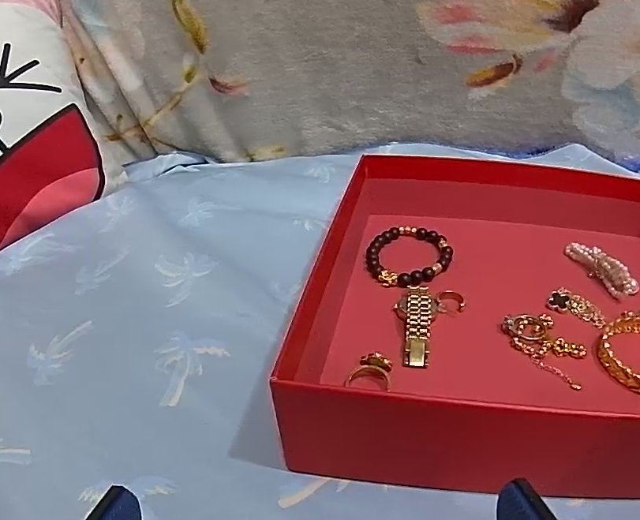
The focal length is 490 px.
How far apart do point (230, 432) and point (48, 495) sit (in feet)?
0.278

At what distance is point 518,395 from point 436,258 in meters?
0.123

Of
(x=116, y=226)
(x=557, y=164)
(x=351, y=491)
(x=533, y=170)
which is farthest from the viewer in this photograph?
(x=557, y=164)

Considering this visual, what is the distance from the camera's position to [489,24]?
1.259 feet

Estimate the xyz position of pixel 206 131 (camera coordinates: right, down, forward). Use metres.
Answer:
(-0.122, -0.144, 0.509)

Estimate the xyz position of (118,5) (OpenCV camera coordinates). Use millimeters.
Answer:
(-209, -284, 439)

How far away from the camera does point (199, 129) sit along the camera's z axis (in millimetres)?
510

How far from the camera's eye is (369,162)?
35.3cm

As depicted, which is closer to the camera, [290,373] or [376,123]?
[290,373]

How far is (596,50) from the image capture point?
0.367m

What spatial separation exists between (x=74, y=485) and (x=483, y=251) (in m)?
0.276

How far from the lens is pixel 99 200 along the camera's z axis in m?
0.443

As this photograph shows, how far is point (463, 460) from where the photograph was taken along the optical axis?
0.150 meters

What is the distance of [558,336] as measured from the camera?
236 millimetres

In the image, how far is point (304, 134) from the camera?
0.493 metres

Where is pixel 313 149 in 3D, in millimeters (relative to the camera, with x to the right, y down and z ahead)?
(-6, -117, 501)

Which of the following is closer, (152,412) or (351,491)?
(351,491)

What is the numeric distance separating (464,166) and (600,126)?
0.200m

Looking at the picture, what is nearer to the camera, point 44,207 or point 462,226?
point 462,226

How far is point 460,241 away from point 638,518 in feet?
0.722

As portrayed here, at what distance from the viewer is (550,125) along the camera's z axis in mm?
430

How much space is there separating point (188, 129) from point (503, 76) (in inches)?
12.97

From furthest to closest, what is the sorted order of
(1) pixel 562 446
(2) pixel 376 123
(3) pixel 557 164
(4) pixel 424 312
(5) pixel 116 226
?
(2) pixel 376 123 > (3) pixel 557 164 > (5) pixel 116 226 > (4) pixel 424 312 > (1) pixel 562 446
